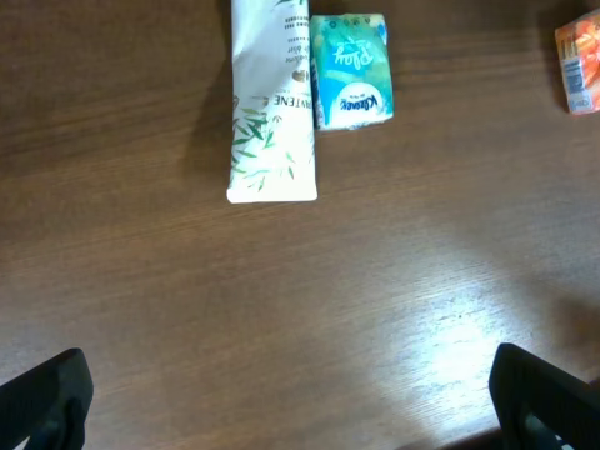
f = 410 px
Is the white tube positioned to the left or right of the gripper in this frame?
Going by the photo, left.
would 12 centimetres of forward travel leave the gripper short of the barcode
Yep.
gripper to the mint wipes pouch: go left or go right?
Right, judging by the image.
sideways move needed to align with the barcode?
Just about 24 centimetres to the right.
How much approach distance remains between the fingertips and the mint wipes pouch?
Looks like 22 centimetres.
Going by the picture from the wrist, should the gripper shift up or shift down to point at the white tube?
The gripper should go up.
